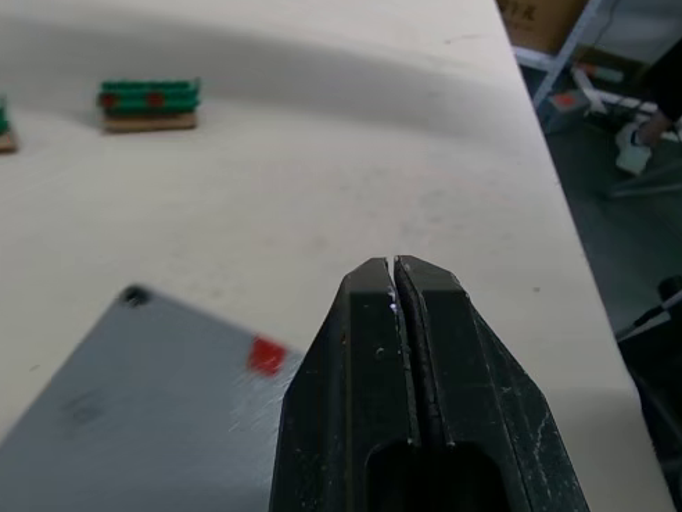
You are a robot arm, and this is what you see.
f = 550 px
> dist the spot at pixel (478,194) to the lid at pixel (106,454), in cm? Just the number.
24.1
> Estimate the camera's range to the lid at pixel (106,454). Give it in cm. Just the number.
12.1
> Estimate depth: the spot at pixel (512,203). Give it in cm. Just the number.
31.2
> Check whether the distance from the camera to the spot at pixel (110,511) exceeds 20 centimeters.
No.
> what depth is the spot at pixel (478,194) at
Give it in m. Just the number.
0.308
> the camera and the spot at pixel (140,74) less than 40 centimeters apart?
Yes.
